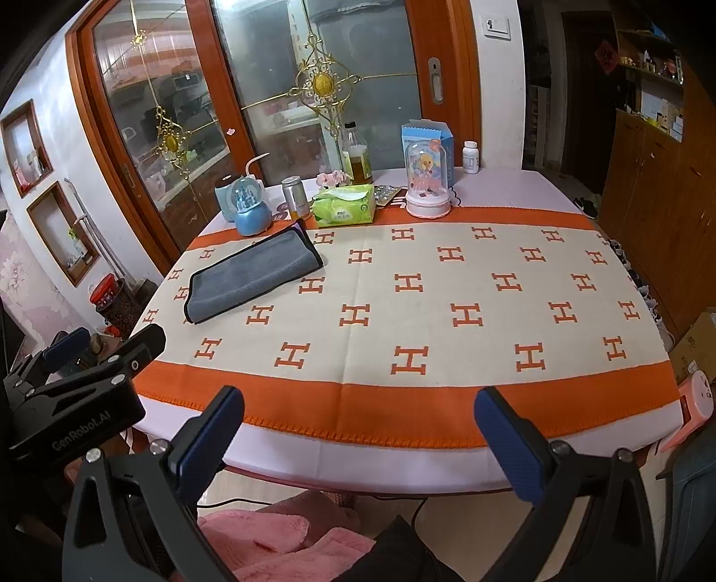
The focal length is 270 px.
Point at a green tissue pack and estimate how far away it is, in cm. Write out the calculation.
Position in the image: (344, 205)
Edge pixels: (311, 209), (375, 203)
Size in the image = √((375 - 311)² + (209 - 203)²) = 64 px
True size ≈ 14.6 cm
Distance = focal length · true size / size in the image = 270 · 14.6 / 64 = 61.6 cm
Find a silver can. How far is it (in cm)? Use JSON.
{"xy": [291, 186], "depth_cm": 60.9}
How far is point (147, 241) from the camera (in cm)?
114.0
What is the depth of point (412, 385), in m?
0.339
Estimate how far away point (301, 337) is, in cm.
42.0
